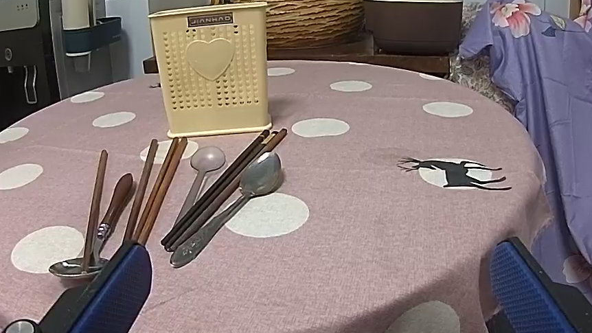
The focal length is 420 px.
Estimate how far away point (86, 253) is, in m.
0.269
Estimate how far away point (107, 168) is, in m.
0.425
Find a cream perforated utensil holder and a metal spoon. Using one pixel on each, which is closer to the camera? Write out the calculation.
Cream perforated utensil holder: at (209, 51), depth: about 47.6 cm
Metal spoon: at (263, 176), depth: about 37.1 cm
Comparison: 37.1 < 47.6
Closer to the camera: metal spoon
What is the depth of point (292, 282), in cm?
25.6
